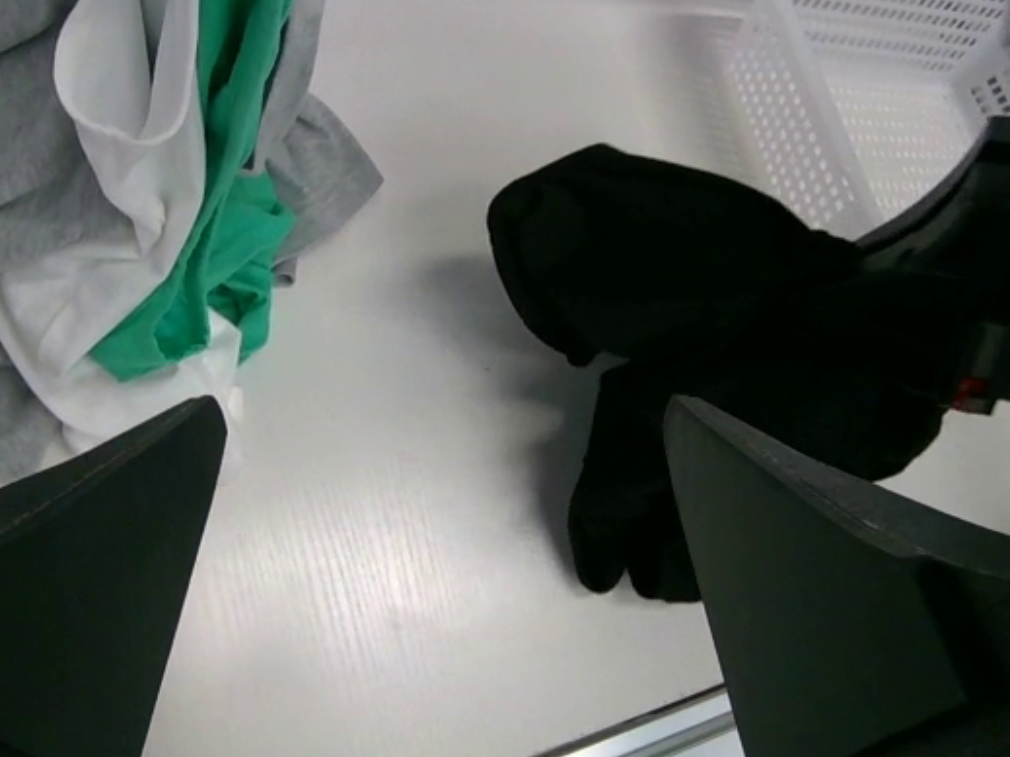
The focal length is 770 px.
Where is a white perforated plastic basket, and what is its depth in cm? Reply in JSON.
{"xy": [870, 69], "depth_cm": 67.1}
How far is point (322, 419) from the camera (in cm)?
40.7
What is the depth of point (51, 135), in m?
0.28
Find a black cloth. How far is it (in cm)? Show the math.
Pixel: (668, 267)
Opposite edges: (602, 384), (958, 290)
Apparent size = sqrt((958 - 602)^2 + (384 - 290)^2) = 368 px
Actual size ≈ 16.2 cm
Depth = focal length * actual size / apparent size = 770 * 16.2 / 368 = 33.9 cm
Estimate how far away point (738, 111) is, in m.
0.60
